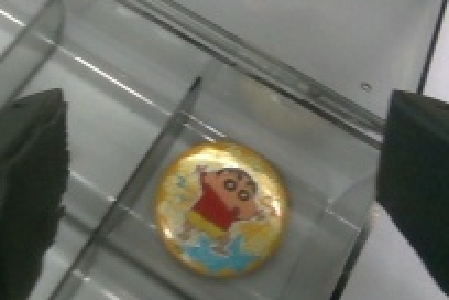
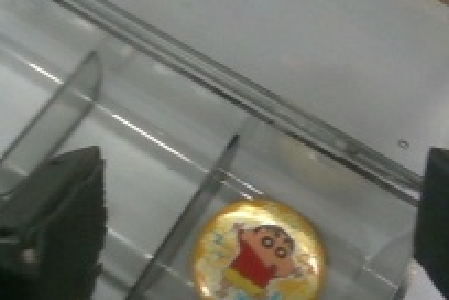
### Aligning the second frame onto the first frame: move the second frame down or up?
up

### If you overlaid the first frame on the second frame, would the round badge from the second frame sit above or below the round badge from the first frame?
below

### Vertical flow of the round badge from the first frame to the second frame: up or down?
down

